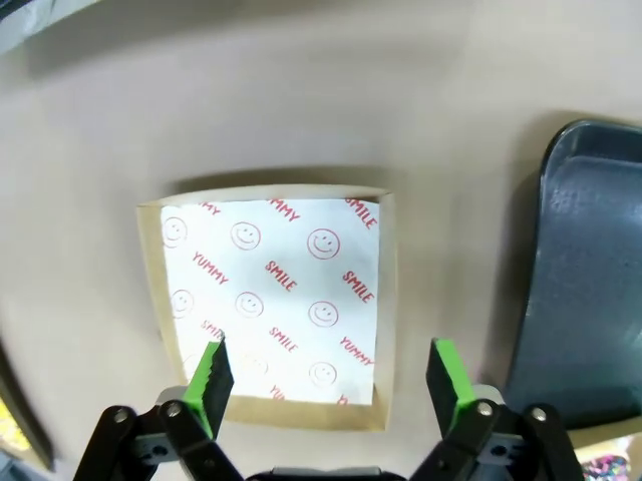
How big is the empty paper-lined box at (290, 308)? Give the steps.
True span: about 13.8 cm
Opposite edges: (154, 308), (394, 308)
Span in the image = 394 - 154 = 240 px
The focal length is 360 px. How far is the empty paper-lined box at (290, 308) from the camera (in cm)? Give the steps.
Distance from the camera = focal length * true span / span in the image = 360 * 13.8 / 240 = 20.7 cm
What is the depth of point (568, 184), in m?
0.163
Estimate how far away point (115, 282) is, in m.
0.230
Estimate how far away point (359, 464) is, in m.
0.253
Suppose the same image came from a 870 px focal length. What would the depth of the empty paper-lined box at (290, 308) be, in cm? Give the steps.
Distance from the camera = focal length * true span / span in the image = 870 * 13.8 / 240 = 50.0 cm
